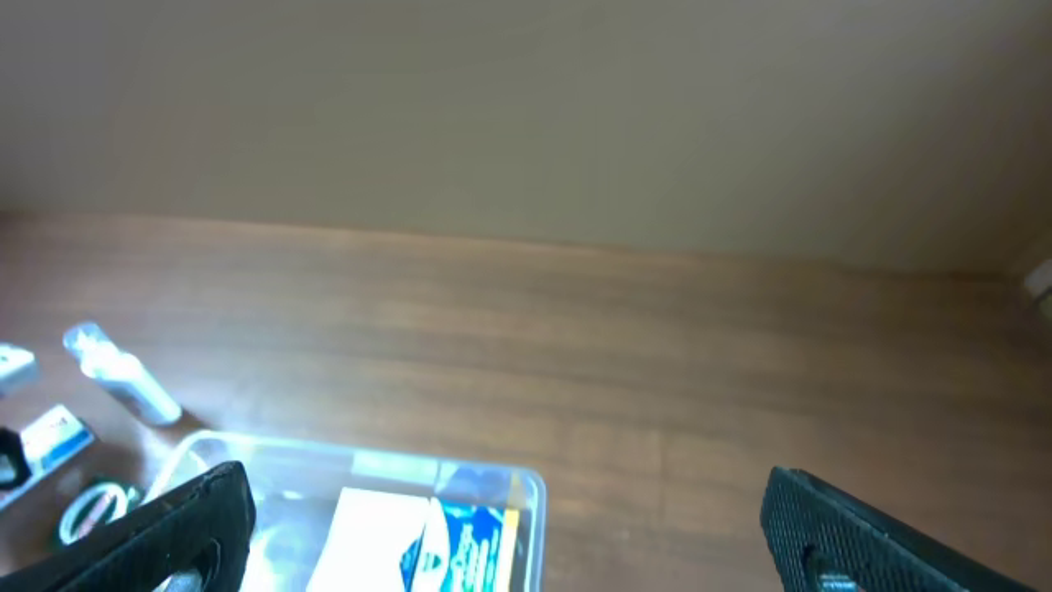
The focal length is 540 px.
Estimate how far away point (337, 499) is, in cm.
50.8
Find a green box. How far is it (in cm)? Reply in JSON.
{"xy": [92, 510], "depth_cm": 48.9}
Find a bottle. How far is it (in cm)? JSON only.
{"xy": [119, 374], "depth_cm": 51.2}
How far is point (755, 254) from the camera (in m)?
0.737
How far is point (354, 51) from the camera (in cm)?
59.7
